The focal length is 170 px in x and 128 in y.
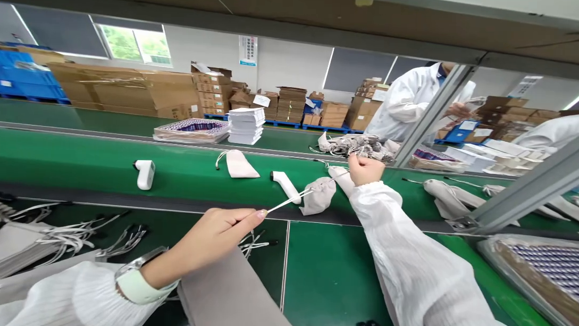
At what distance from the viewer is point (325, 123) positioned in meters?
2.668

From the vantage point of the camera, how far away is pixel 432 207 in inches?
18.82

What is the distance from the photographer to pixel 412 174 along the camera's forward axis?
2.004ft

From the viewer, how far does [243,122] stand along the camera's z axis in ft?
2.052

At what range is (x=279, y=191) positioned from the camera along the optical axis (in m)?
0.455

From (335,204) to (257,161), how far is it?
381 mm

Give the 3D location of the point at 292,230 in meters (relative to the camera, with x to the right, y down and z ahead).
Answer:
(0.007, 0.173, 0.329)

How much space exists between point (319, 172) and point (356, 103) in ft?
8.521

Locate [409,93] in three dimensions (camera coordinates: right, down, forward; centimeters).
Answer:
(54.6, -42.2, 71.2)

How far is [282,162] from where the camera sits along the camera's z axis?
66.3cm

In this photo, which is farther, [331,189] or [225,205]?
[225,205]

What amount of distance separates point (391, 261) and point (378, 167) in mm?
191

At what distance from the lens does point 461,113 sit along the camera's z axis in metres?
0.628

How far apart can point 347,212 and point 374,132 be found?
783mm

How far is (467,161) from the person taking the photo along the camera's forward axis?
24.66 inches

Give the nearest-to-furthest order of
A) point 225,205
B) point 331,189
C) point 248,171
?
point 331,189
point 225,205
point 248,171

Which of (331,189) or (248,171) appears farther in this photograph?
(248,171)

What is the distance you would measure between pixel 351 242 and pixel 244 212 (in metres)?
0.238

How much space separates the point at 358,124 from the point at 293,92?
4.123 feet

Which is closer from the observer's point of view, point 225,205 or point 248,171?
point 225,205

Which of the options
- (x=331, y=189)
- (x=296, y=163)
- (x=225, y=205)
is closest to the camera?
(x=331, y=189)

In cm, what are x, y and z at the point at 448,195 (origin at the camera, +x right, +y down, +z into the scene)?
(43.6, 11.8, 44.4)

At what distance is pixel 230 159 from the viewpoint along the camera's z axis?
0.537 m
